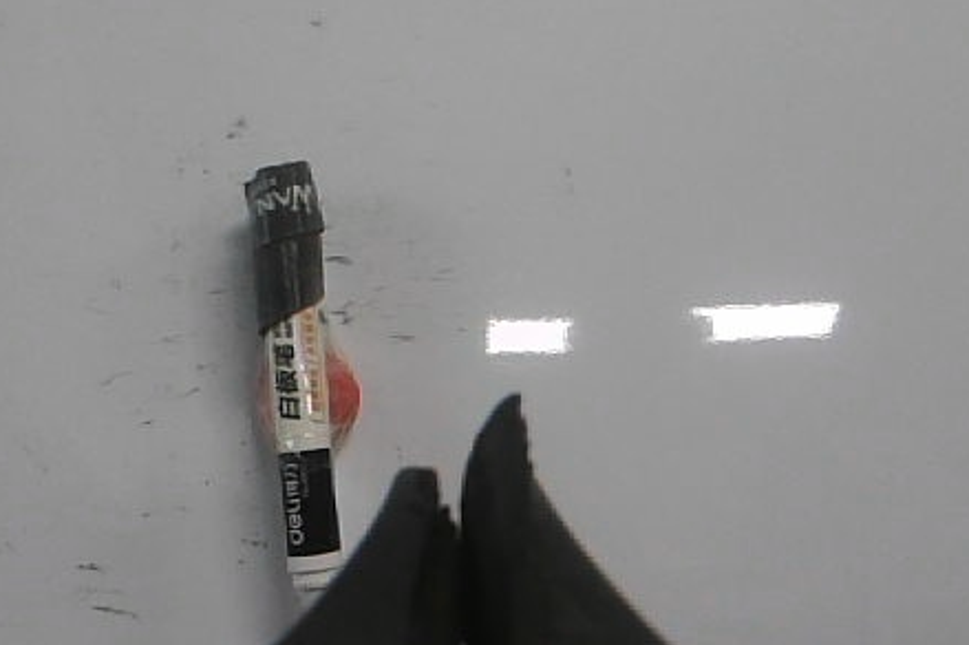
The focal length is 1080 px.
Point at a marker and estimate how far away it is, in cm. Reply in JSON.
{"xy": [283, 202], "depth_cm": 30.3}
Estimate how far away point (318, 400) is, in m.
0.30
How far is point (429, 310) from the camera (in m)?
0.33
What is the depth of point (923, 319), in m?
0.34
